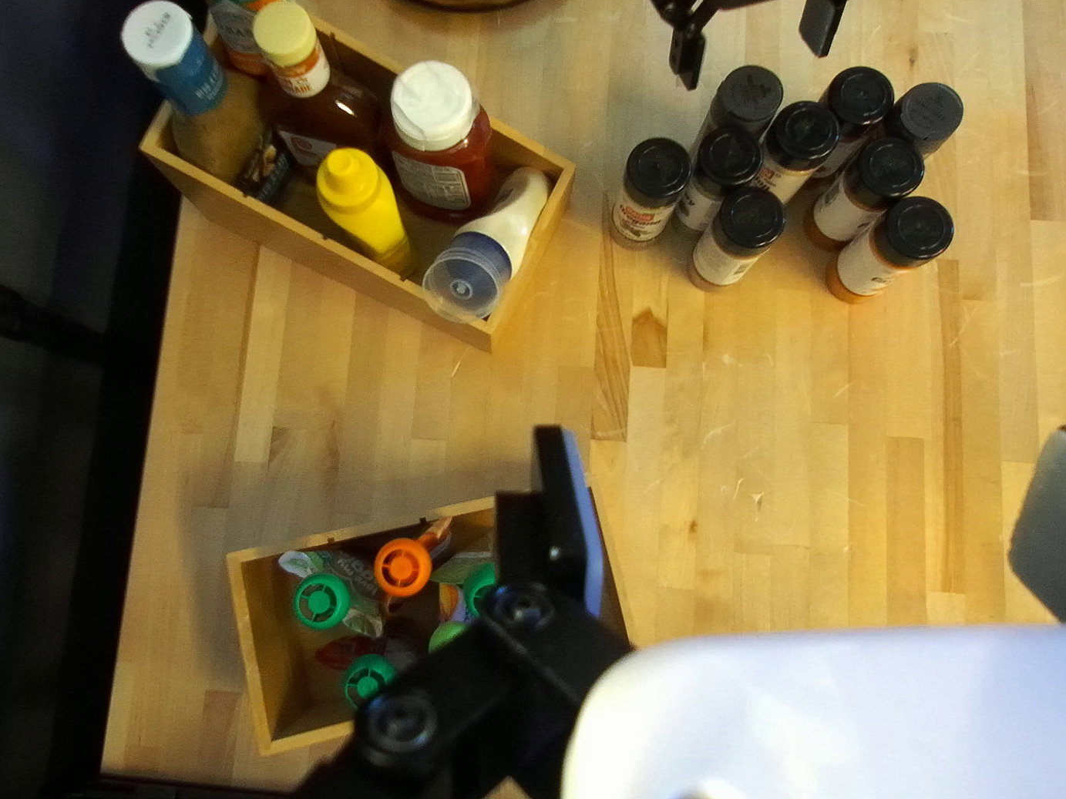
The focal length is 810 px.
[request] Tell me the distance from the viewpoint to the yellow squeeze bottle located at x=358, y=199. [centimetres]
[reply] 52.3 cm
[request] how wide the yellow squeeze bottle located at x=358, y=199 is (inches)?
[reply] 1.6 in
